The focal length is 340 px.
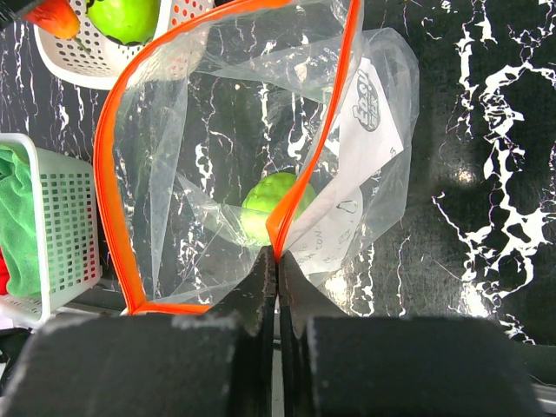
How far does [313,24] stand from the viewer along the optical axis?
1.073 ft

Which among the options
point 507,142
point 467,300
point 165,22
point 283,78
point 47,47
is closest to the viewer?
point 507,142

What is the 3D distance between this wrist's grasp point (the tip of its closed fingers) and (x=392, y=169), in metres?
0.192

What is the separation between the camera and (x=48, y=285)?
1.436 feet

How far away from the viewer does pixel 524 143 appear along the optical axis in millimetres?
254

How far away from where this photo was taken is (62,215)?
46.4 centimetres

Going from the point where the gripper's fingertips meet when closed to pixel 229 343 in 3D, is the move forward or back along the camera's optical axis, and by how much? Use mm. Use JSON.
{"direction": "back", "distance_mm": 113}

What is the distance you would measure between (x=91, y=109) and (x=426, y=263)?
1.693ft

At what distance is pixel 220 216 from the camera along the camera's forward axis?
42.1cm

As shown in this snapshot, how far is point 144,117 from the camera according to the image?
1.517 ft

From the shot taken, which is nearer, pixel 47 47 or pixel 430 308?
pixel 430 308

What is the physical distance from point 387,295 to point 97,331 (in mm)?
316

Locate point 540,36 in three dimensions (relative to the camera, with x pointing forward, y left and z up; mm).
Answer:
(243, -187, 126)

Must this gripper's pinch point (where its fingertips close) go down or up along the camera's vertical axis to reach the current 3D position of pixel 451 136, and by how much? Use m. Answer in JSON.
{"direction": "up", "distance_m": 0.081}

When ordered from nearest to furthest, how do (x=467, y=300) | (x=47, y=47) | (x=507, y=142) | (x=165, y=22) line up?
1. (x=507, y=142)
2. (x=467, y=300)
3. (x=165, y=22)
4. (x=47, y=47)

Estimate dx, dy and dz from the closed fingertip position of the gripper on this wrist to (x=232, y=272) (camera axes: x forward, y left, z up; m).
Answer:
(0.275, 0.059, -0.056)

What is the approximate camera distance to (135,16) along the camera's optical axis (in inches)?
14.25

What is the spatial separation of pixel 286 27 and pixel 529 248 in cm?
29.5

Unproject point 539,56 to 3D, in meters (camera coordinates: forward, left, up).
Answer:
(0.244, -0.187, 0.113)

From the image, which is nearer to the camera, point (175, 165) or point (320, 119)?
point (320, 119)

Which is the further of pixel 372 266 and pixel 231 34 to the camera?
pixel 231 34

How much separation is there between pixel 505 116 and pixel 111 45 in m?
0.483

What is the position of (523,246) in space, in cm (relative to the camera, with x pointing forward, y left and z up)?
(26.1, -18.8, -2.6)

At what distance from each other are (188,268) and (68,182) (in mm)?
213

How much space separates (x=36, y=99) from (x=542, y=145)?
73.3 centimetres

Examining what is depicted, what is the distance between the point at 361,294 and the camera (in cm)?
33.2

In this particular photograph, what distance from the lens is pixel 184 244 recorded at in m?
0.454
